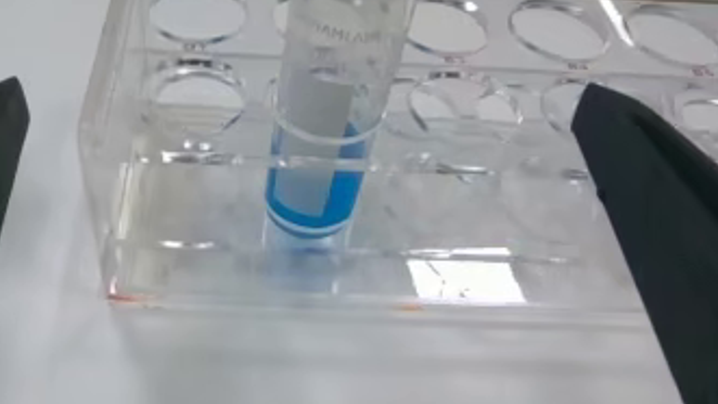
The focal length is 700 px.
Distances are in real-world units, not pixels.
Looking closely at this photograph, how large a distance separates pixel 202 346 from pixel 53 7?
0.579 ft

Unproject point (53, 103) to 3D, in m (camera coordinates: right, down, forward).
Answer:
(-0.118, -0.038, 0.254)

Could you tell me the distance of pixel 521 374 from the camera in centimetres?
22.2

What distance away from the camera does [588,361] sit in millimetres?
229

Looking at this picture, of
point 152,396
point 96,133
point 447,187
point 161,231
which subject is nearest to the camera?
point 96,133

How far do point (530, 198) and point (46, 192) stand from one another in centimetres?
16.4

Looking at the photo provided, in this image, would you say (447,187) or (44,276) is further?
(447,187)

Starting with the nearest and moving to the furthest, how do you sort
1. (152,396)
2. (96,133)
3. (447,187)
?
(96,133) → (152,396) → (447,187)

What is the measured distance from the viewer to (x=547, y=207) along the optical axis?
0.815 feet

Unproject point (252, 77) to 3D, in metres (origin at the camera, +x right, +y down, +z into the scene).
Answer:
(-0.030, -0.035, 0.195)

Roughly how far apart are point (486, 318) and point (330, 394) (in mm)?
56

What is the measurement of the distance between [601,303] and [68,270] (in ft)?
0.55

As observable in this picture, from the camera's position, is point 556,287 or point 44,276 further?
point 556,287

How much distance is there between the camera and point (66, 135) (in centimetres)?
24.5

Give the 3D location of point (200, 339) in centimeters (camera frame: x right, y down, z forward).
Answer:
(-4.7, 4.1, 20.8)

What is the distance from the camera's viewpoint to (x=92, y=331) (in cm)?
20.3

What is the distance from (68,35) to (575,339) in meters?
0.22

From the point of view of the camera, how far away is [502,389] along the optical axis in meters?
0.22

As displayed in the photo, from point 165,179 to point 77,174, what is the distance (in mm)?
32

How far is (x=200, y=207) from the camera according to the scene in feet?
0.77

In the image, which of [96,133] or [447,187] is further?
[447,187]

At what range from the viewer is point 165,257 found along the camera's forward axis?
0.22 m

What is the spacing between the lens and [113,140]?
164 millimetres
